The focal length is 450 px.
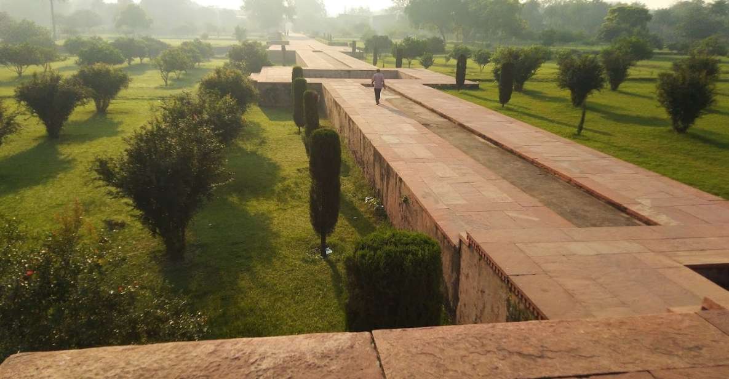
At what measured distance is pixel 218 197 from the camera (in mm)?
9906

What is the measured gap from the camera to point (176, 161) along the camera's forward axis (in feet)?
23.1

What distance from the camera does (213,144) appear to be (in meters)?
7.91

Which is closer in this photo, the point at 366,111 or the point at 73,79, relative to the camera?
the point at 366,111

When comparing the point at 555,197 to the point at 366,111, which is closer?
the point at 555,197

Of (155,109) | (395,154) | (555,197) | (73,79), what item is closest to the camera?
(555,197)

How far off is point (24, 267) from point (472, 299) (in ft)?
14.5

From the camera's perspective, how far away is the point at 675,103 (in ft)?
44.0

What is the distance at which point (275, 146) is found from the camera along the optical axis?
46.7ft

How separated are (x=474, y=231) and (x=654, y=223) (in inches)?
106

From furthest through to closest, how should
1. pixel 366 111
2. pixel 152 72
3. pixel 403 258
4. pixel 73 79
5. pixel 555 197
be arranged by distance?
pixel 152 72 → pixel 73 79 → pixel 366 111 → pixel 555 197 → pixel 403 258

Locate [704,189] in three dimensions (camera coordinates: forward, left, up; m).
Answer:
(8.43, -6.38, -0.01)

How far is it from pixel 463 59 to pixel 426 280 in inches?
779

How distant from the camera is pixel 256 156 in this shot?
43.1ft

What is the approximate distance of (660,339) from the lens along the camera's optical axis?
115 inches

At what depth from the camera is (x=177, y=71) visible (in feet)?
126

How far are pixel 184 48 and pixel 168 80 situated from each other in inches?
390

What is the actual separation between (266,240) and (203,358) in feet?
17.1

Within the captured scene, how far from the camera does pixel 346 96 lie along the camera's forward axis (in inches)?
686

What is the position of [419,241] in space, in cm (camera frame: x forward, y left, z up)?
(412, -51, -48)

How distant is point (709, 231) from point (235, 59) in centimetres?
3349

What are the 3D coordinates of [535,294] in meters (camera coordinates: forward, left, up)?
(3.83, -1.46, -0.89)

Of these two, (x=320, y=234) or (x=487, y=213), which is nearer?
(x=487, y=213)
